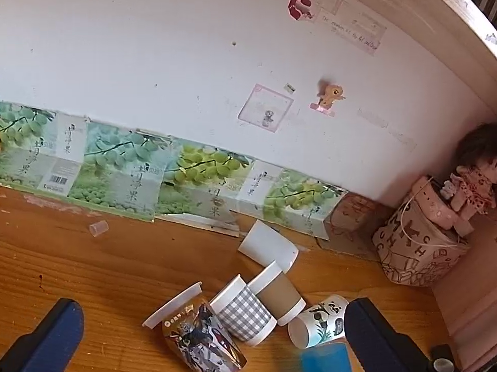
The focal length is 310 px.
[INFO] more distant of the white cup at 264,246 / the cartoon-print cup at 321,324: white cup
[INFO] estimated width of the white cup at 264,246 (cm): 6
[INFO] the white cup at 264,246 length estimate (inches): 3
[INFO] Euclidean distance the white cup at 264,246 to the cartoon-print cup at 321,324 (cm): 15
